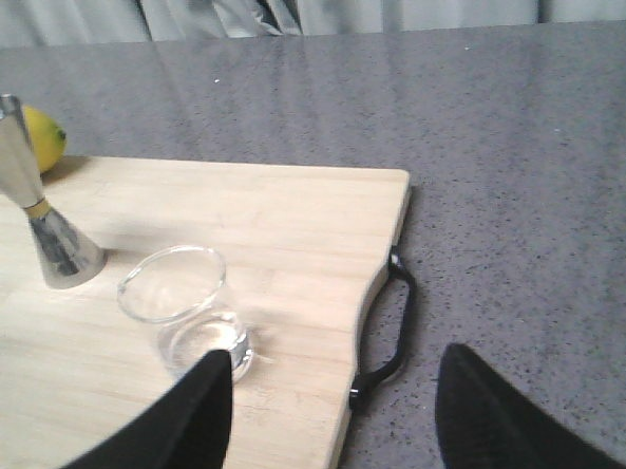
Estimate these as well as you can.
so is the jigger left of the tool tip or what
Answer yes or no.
yes

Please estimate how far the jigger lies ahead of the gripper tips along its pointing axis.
210 millimeters

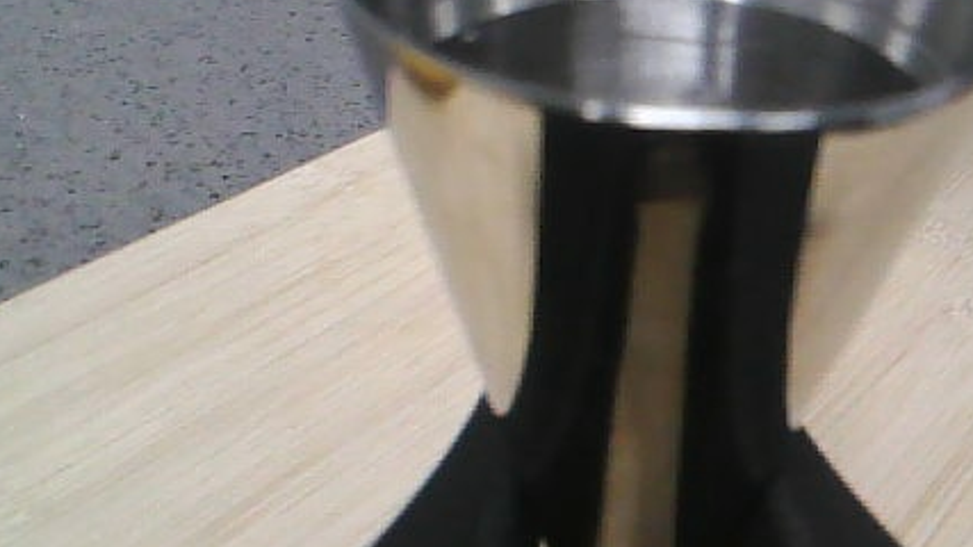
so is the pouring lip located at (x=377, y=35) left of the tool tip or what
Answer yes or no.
yes

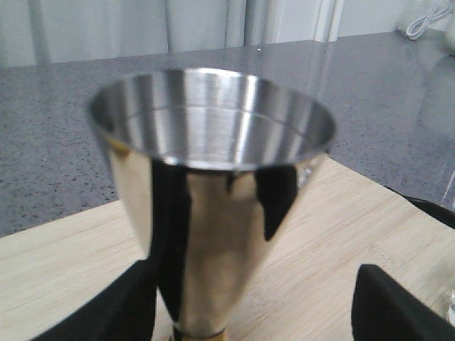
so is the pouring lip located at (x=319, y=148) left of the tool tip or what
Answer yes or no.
no

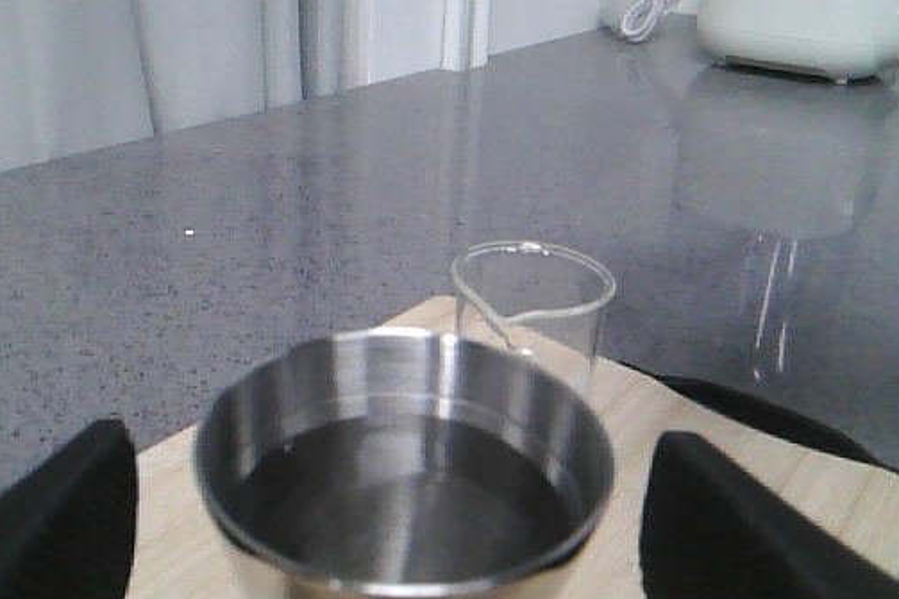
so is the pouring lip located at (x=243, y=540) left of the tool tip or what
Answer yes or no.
yes

